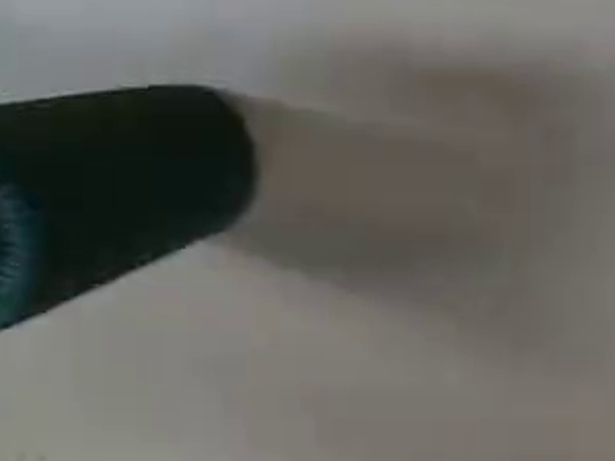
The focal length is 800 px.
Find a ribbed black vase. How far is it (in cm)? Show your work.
Location: (75, 190)
Endpoints: (40, 101), (97, 286)
Span in pixels = √((97 − 40)² + (286 − 101)²) = 194 px
Physical span ≈ 9.0 cm
Distance from the camera = focal length × physical span / span in pixels = 800 × 9.0 / 194 = 37.1 cm
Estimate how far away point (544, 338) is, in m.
0.47
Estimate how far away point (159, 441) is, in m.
0.58
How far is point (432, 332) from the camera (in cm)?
48.7
